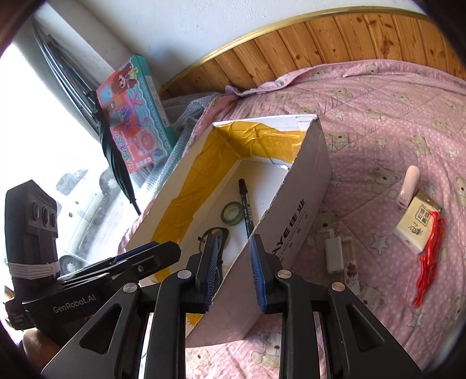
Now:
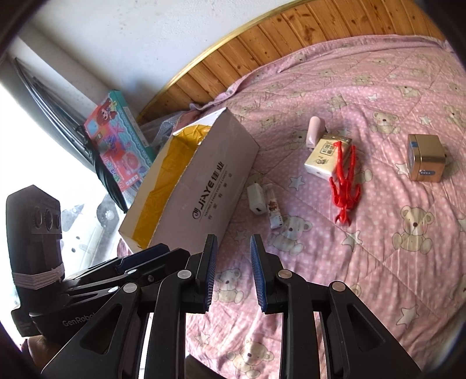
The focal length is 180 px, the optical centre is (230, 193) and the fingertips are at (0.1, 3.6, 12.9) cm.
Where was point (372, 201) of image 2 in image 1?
[440, 285]
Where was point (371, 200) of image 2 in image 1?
[439, 283]
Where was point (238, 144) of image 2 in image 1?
[322, 173]
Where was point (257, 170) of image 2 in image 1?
[330, 207]
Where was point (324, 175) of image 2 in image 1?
[412, 247]
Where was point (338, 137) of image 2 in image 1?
[431, 201]
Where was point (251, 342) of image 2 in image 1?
out of view
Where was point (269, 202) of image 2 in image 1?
[348, 264]
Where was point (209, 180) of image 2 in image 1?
[286, 227]
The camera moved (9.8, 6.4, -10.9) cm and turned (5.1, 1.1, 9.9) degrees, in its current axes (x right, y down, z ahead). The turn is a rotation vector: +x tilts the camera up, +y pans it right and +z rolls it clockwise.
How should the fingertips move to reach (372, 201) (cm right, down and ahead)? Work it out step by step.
Match in image 1: (440, 285)
Lens distortion: too large to triangulate
Depth by eye: about 17.8 cm
Right of the camera: about 18.4 cm
Down from the camera: about 1.1 cm
From the fingertips = (right, down, depth) - fingertips = (18.4, 1.1, 17.8) - (0.1, 3.6, 12.9) = (18.3, -2.5, 4.9) cm
Would the fingertips close on that exact spot? no
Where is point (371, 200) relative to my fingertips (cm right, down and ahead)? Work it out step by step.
Match in image 1: (439, 283)
Lens distortion: too large to triangulate
Depth by eye: about 18.0 cm
Right of the camera: about 18.2 cm
Down from the camera: about 0.9 cm
From the fingertips = (right, down, depth) - fingertips = (18.2, 0.9, 18.0) - (0.1, 3.6, 12.9) = (18.1, -2.7, 5.1) cm
Would the fingertips close on that exact spot? no
